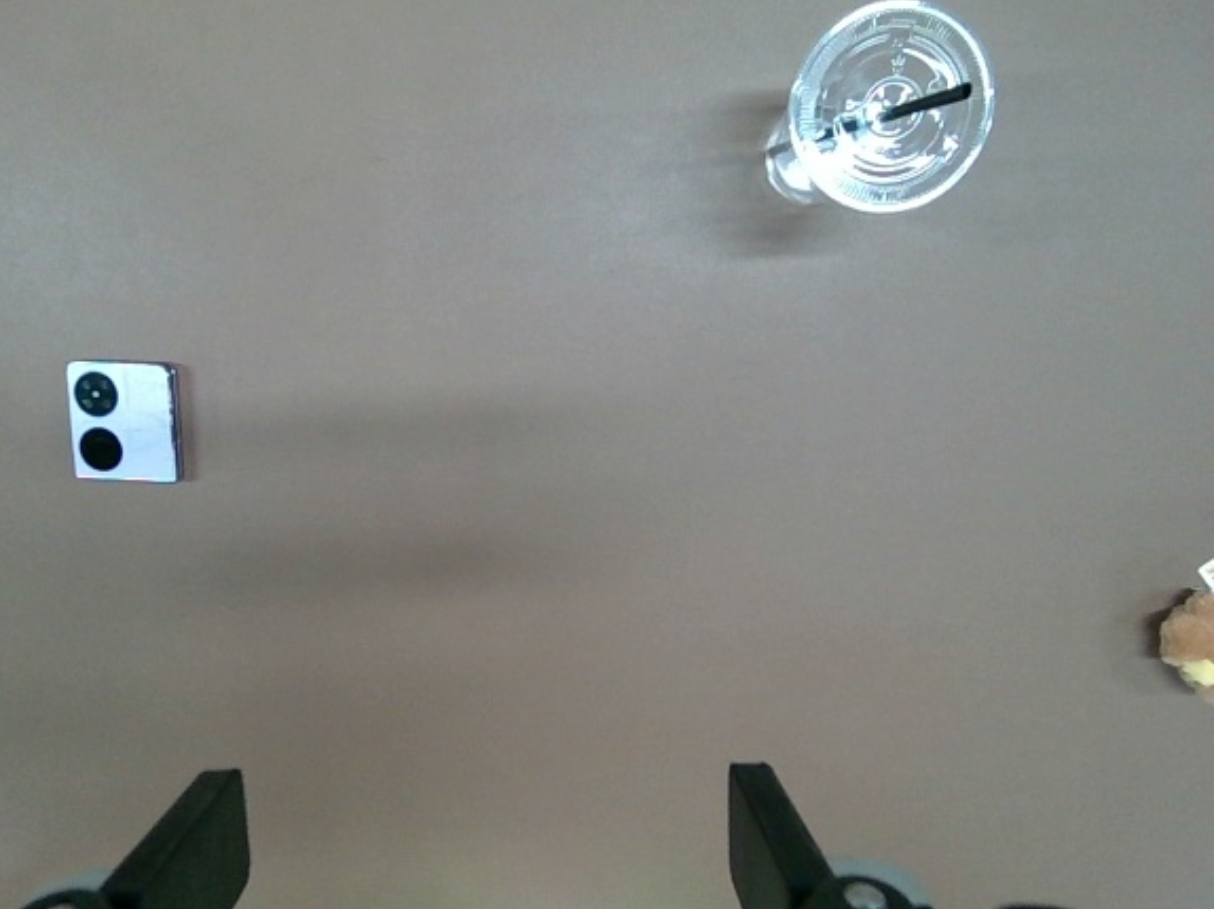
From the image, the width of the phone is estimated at 7.8 cm.
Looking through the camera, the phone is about 57.3 cm away.
